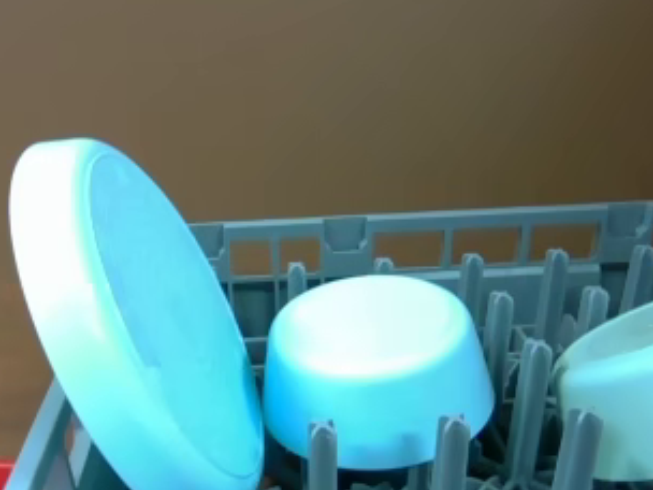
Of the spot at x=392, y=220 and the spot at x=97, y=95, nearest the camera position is the spot at x=392, y=220.
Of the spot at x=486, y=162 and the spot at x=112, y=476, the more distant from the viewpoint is the spot at x=486, y=162.
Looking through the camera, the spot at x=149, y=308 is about 10.3 inches away.
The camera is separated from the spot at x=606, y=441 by 12.0 inches.
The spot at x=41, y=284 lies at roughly 8.7 inches from the camera.
